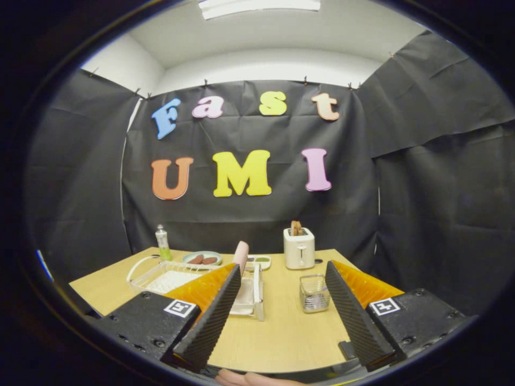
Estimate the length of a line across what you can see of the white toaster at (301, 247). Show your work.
True size ≈ 12.4 cm
Edge pixels: (283, 248), (314, 247)
Size in pixels = √((314 - 283)² + (248 - 247)²) = 31 px
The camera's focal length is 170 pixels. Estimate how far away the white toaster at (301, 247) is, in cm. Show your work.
Depth = focal length · true size / size in pixels = 170 · 12.4 / 31 = 68.0 cm
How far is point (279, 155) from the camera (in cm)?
101.3
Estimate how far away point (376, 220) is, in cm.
102.9
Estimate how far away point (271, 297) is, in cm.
44.7
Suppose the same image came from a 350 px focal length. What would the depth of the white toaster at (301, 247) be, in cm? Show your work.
Depth = focal length · true size / size in pixels = 350 · 12.4 / 31 = 140.0 cm
